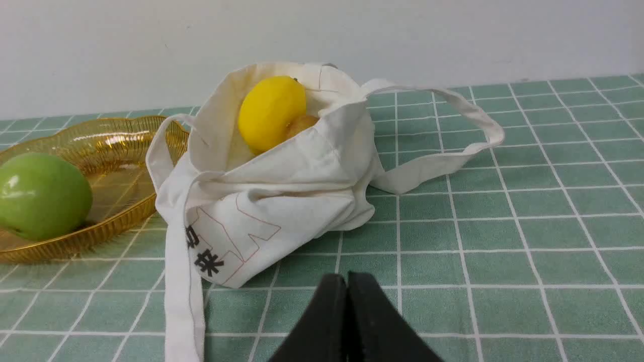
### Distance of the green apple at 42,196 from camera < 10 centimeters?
No.

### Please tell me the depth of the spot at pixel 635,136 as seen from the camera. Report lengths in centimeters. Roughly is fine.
43 centimeters.

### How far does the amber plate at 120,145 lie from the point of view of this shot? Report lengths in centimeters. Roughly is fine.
49 centimeters.

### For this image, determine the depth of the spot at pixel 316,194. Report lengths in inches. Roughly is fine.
12 inches.

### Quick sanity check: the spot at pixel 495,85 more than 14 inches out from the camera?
Yes.

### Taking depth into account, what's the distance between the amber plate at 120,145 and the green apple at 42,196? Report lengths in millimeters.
149 millimeters.

